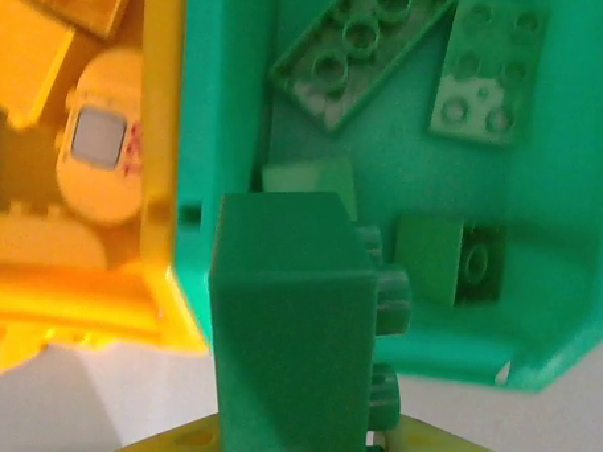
Prompt: Which is farther out, the green bin @ [582, 241] or the green brick @ [284, 373]? Answer in a sentence.
Response: That's the green bin.

Prompt: depth from camera for the surface at [159, 27]
Tell me briefly.
Response: Maybe 14.1 cm.

Prompt: Could you check which is nearer to the camera, the surface at [567, 259] or the surface at [393, 176]? Answer in a sentence.
Response: The surface at [567, 259] is the nearer one.

Prompt: In this image, which is closer: the surface at [216, 78] or the surface at [127, 374]? Tell me briefly.
Response: the surface at [216, 78]

Prompt: Is the surface at [456, 420] less than 50 cm away from where the picture was taken?
Response: Yes

Prompt: Are the camera and the surface at [93, 36] less than 12 cm apart?
Response: No

Prompt: The green bin @ [582, 241] from the green brick @ [284, 373], distance? Tell me briefly.
Response: roughly 11.3 cm

Prompt: So how far is the surface at [567, 259] from the surface at [456, 420]? Tell me briefly.
Response: Estimated: 9.9 cm.

